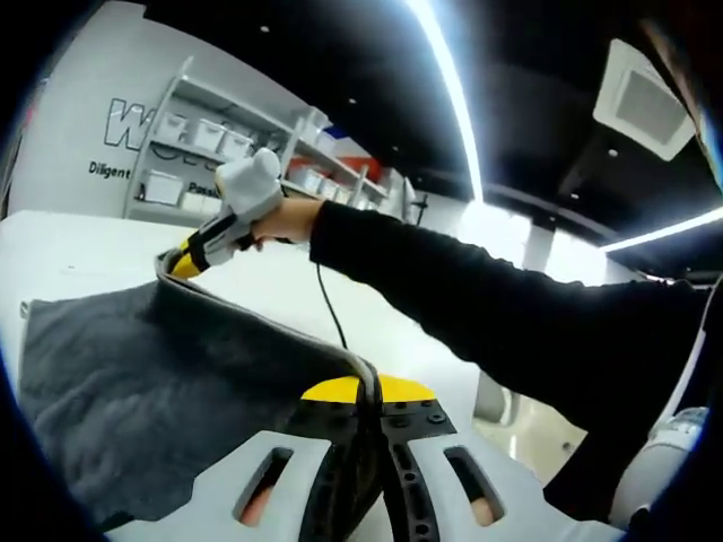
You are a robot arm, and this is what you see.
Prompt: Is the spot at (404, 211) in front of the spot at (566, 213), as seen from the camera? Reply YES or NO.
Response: YES

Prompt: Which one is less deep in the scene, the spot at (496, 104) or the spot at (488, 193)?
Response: spot at (496, 104)

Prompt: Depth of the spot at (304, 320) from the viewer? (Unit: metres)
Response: 0.44

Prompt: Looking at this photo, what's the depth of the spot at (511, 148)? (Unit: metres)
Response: 2.83

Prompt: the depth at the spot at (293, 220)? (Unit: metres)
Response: 0.28

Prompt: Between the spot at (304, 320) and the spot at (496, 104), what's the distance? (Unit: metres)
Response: 3.13

